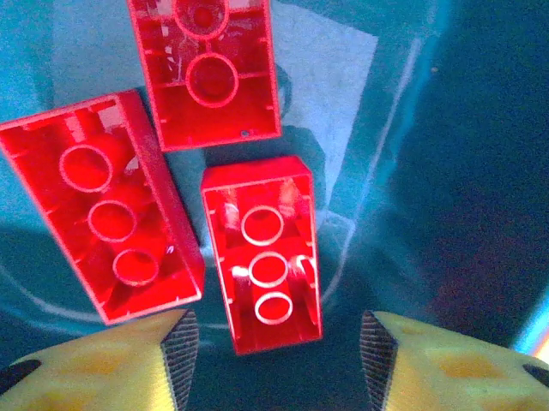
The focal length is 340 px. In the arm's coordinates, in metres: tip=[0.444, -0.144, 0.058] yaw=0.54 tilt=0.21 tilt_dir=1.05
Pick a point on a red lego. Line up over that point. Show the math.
Red lego: at (87, 158)
Where the gripper would land: (268, 287)
Offset right in the image ≈ -0.050 m
Offset up in the image ≈ 0.045 m
Image right, in the arm's axes = (cos(yaw), sin(yaw)) = (cos(0.54), sin(0.54)) = (0.858, 0.514)
Image up, in the arm's axes = (-sin(yaw), cos(yaw)) = (-0.514, 0.858)
Move = offset right × image right + offset up × image up = -0.050 × (0.858, 0.514) + 0.045 × (-0.514, 0.858) = (-0.066, 0.013) m
New position = tip + move = (0.444, -0.144) + (-0.066, 0.013) = (0.378, -0.131) m
Length of the move = √((-0.066)² + 0.013²) = 0.067 m
Already lined up (within 0.02 m)? 0.067 ≥ 0.02, so no
